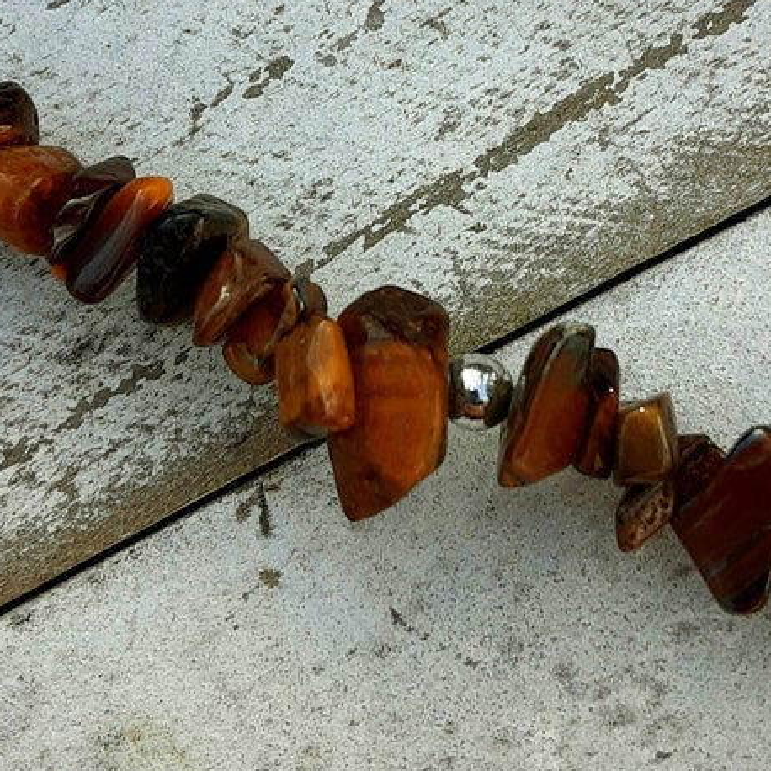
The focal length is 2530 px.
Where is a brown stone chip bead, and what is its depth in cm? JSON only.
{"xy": [391, 399], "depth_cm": 15.0}
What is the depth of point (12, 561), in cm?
15.7
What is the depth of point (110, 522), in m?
0.158
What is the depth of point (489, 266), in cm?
16.2
